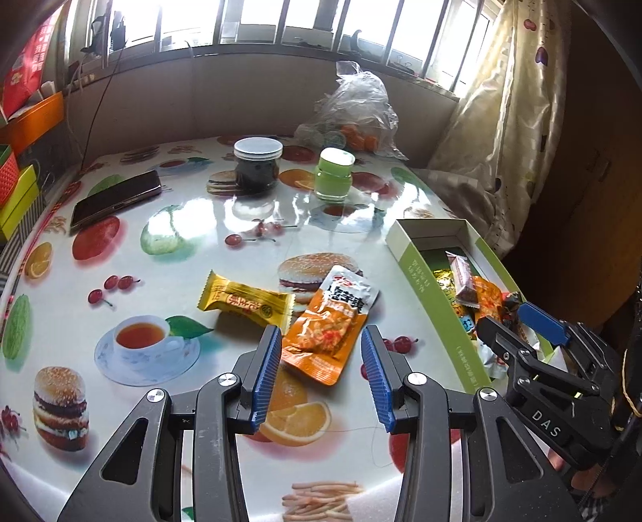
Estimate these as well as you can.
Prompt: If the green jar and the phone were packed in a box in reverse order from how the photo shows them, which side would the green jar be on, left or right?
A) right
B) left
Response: B

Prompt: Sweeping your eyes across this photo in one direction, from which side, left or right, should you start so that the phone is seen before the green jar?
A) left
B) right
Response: A

